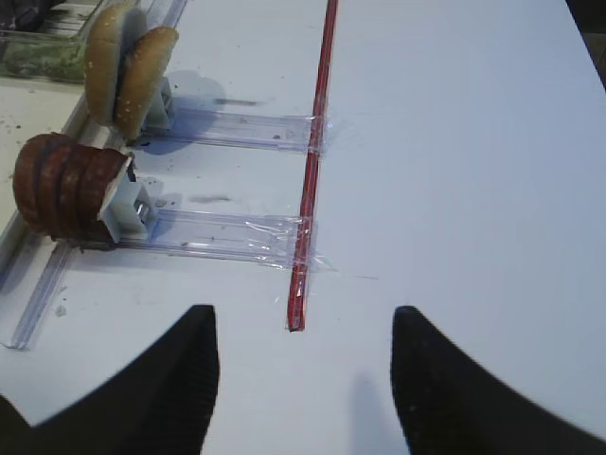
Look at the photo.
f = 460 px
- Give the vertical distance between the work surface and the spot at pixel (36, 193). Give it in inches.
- 2.3 inches
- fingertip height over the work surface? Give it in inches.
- 6.6 inches
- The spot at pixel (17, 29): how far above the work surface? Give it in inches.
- 1.1 inches
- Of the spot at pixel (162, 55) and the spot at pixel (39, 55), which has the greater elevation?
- the spot at pixel (162, 55)
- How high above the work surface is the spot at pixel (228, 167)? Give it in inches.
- 0.0 inches
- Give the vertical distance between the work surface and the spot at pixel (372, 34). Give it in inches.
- 0.0 inches
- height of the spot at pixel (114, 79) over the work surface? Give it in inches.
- 2.9 inches
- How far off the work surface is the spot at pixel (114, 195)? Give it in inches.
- 2.0 inches
